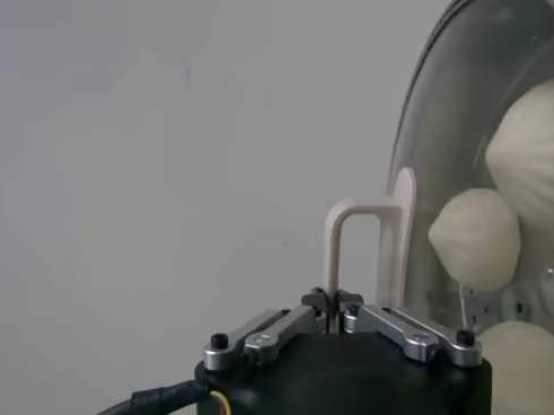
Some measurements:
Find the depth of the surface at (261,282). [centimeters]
54.6 centimeters.
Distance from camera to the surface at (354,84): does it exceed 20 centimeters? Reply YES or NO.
YES.
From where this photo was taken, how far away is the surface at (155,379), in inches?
23.1 inches.
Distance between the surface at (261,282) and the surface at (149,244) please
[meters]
0.171 meters.
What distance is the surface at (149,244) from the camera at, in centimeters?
55.4 centimeters.
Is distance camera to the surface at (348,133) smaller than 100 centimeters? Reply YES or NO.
YES.
